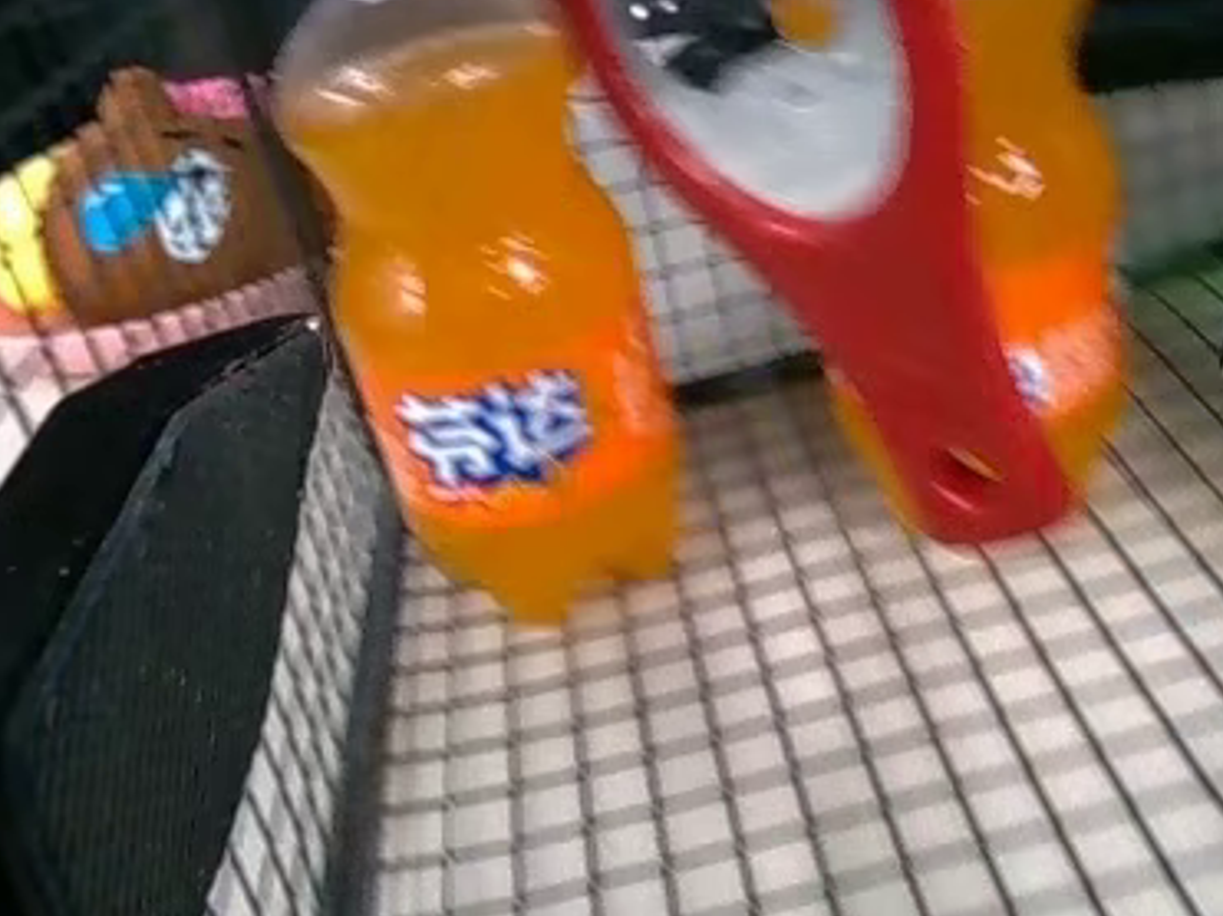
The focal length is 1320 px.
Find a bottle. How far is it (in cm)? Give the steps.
Position in the image: (486, 304)
Endpoints: (333, 264), (591, 184)
Apparent span = √((591 - 333)² + (264 - 184)²) = 270 px
Actual span ≈ 5.4 cm
Depth = focal length × actual span / apparent span = 1320 × 5.4 / 270 = 26.4 cm
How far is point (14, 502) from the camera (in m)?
0.070
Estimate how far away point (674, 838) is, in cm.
23.0
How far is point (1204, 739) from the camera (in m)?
0.224
